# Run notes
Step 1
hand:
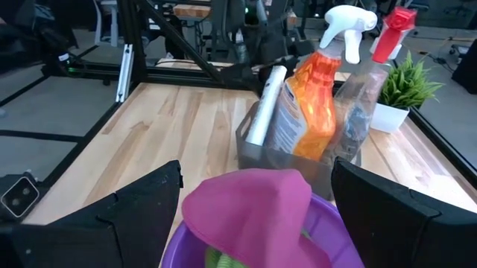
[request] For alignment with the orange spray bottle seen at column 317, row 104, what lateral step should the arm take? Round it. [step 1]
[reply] Right by 4 inches.
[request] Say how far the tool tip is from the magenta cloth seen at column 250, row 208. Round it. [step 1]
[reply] ~4 inches.
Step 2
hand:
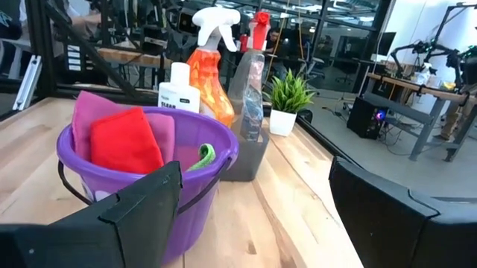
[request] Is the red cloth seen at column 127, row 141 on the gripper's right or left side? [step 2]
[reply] Left.
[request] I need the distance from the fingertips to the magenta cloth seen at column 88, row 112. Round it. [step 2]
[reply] ~8 inches.
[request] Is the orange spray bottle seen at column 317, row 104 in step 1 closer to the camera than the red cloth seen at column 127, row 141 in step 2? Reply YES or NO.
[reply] NO.
